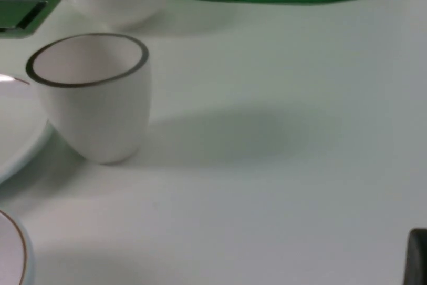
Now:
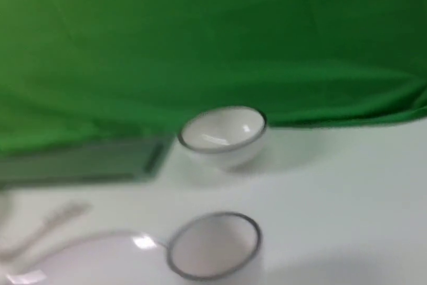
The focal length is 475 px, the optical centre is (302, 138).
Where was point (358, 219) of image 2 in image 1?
[265, 77]
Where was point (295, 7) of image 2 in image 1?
out of view
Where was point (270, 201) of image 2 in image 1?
[167, 57]
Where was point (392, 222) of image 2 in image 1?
[300, 81]
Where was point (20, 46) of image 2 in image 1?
out of view
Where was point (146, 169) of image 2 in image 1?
[21, 25]
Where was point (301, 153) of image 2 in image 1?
[207, 20]
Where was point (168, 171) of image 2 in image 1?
[46, 25]
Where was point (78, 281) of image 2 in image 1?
out of view
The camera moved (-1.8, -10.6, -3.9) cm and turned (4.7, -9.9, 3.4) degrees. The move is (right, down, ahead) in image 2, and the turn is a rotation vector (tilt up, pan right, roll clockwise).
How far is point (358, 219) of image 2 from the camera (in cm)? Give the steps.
Same point in image 1: (265, 77)
Lens distortion: small
With the camera's turn undone = (265, 77) rotated by (-4.7, 9.9, -3.4) degrees = (345, 116)
Parallax in y = 116 − 219 = -103 px
Pixels from centre = 116 − 138 = -22 px
Depth = (focal length × move down − pixels from centre × move ahead) ÷ parallax = (475 × (-10.6) − (-22) × (-3.9)) ÷ (-103) = (-5035 − 85.8) ÷ (-103) = -5120.8 ÷ (-103) = 49.7 cm
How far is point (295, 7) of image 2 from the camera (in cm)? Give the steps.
Same point in image 1: out of view, so can't triangulate
Depth by eye ≈ 61.7 cm
